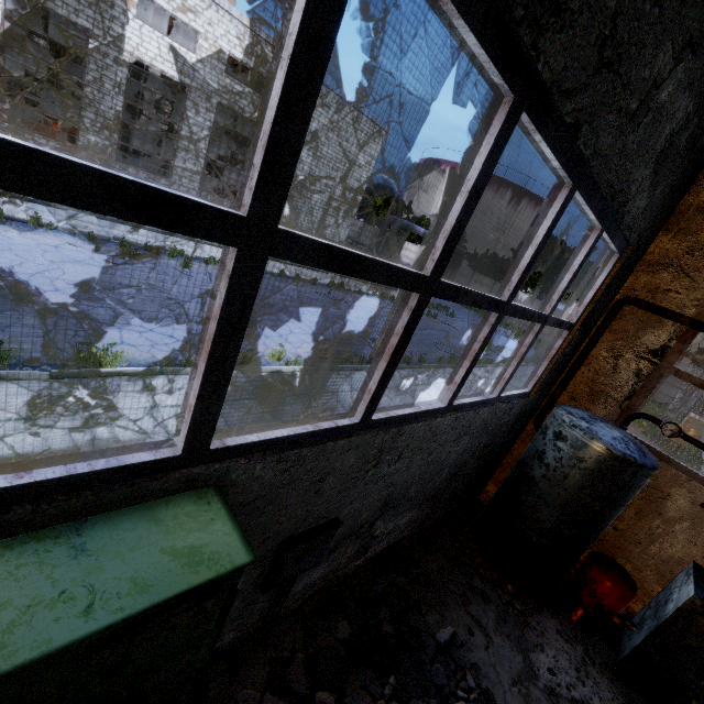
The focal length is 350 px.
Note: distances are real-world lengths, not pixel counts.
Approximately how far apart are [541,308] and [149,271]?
11885mm

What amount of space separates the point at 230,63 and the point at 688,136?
32.8m

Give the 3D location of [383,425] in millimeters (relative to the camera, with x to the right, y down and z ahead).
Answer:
(265, 618, 2975)

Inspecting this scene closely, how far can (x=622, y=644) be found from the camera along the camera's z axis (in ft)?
16.8

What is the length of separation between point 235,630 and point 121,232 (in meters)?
15.7

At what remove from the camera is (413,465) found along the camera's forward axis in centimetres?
383

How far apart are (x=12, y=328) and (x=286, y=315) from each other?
7.69 metres

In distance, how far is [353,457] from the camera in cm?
284

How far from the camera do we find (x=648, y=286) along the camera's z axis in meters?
5.45

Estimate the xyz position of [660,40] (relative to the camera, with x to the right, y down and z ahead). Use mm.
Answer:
(2195, -2218, 2504)

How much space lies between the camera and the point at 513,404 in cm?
515

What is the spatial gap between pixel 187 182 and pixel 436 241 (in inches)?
964

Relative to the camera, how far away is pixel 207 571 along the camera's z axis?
1526mm

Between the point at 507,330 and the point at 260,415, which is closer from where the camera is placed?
the point at 260,415

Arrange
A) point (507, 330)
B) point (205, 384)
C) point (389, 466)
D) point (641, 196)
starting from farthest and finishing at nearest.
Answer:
point (507, 330) > point (641, 196) > point (389, 466) > point (205, 384)

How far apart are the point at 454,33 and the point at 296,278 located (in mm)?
17439

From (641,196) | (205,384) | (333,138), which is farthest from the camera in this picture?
(333,138)

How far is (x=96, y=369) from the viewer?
6156 mm

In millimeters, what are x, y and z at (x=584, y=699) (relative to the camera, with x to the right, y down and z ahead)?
(2853, 4256, 4316)

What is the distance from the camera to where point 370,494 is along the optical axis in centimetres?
348

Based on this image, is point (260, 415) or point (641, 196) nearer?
point (641, 196)

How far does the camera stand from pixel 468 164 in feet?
6.93
